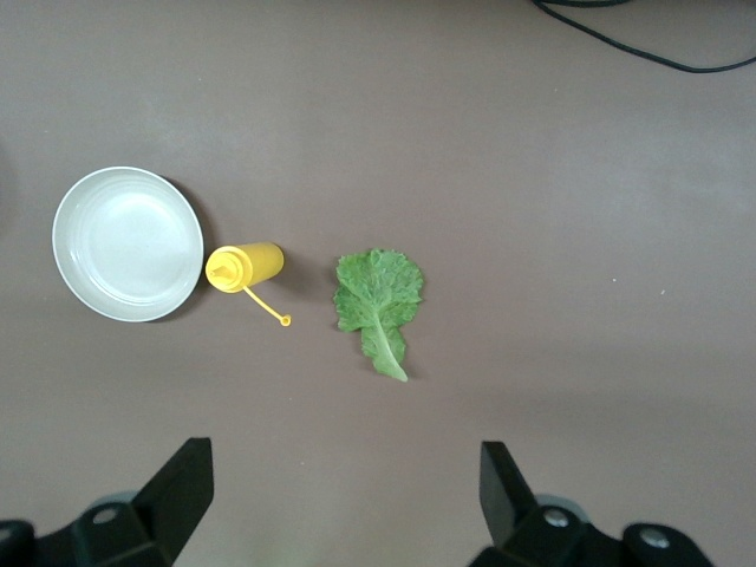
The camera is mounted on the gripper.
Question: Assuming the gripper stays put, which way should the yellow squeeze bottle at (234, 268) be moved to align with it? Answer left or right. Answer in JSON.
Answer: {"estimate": "right"}

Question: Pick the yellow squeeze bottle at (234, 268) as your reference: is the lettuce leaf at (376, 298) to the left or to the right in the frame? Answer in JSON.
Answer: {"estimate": "right"}

